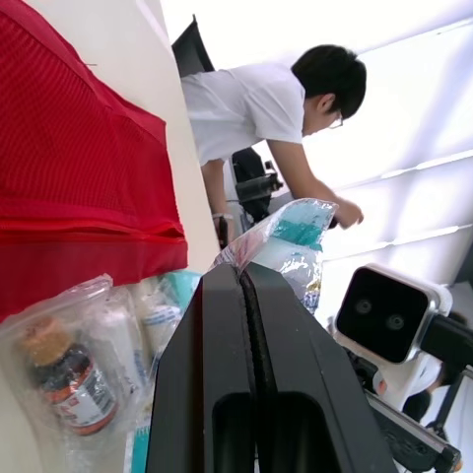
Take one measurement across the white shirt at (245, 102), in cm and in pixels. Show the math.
True span ≈ 19.9 cm
Edges: (238, 68), (255, 143)
Span in the image = sqrt((255 - 238)^2 + (143 - 68)^2) = 77 px
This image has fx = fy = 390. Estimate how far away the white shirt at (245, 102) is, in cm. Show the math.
Distance from the camera = focal length * true span / span in the image = 390 * 19.9 / 77 = 100.8 cm
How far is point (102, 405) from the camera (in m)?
0.202
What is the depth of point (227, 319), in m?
0.069
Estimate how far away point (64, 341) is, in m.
0.189
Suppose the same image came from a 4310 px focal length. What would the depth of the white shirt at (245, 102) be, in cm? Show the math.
Distance from the camera = focal length * true span / span in the image = 4310 * 19.9 / 77 = 1113.9 cm
